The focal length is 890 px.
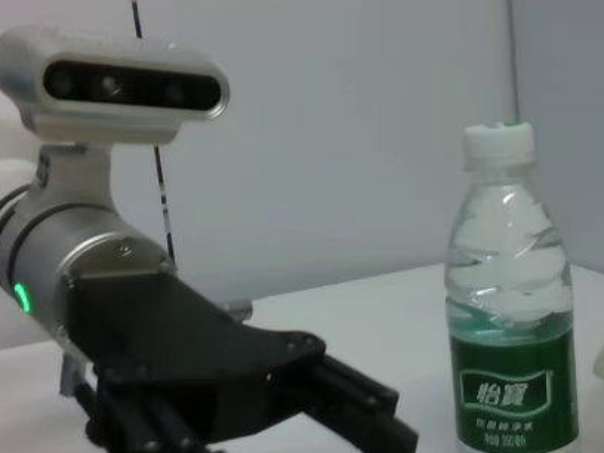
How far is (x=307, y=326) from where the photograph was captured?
735 mm

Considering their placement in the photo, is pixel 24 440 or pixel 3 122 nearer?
pixel 3 122

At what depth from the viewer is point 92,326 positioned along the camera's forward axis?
360mm

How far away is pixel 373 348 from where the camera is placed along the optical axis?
664 millimetres

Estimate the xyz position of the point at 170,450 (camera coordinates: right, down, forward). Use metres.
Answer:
(-0.041, 0.070, 0.286)

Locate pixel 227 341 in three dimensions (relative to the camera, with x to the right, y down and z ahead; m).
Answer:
(-0.028, 0.043, 0.342)

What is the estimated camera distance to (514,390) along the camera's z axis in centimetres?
40.0

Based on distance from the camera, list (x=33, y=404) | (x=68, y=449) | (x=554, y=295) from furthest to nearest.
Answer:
(x=33, y=404)
(x=68, y=449)
(x=554, y=295)

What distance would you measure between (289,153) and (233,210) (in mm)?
77

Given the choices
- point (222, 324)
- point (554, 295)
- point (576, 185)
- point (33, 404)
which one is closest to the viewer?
point (222, 324)

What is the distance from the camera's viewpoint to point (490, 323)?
0.400m

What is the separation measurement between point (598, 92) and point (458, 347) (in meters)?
0.426

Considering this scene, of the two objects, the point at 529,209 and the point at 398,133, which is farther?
the point at 398,133

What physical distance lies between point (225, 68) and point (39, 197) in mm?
435

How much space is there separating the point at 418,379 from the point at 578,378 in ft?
0.339

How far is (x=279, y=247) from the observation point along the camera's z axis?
0.876 metres

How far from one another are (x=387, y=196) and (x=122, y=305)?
0.548 m

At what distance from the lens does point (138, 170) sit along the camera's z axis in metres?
0.832

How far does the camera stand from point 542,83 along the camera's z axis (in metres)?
0.837

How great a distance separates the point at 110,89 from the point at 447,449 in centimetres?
27.0

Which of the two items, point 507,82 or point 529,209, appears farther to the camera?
point 507,82

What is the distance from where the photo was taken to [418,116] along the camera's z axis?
876mm

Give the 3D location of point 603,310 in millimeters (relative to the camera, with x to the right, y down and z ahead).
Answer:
(238, 66, 695)
